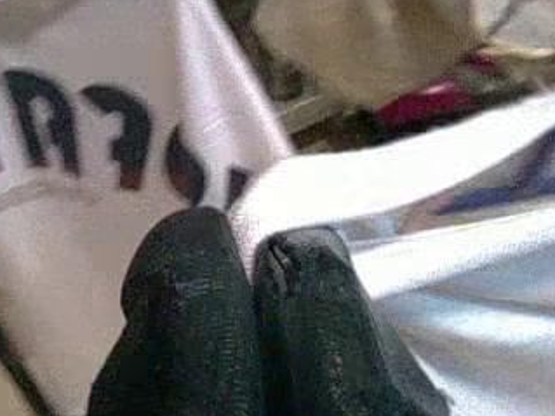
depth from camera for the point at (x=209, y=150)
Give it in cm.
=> 45.5 centimeters
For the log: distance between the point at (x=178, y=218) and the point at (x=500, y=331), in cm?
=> 5.0 centimeters
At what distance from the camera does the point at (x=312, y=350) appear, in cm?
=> 6.9 centimeters
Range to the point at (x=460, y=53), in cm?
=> 78.5 centimeters
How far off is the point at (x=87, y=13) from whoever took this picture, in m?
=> 0.422 meters
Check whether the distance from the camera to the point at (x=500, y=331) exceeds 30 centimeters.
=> no
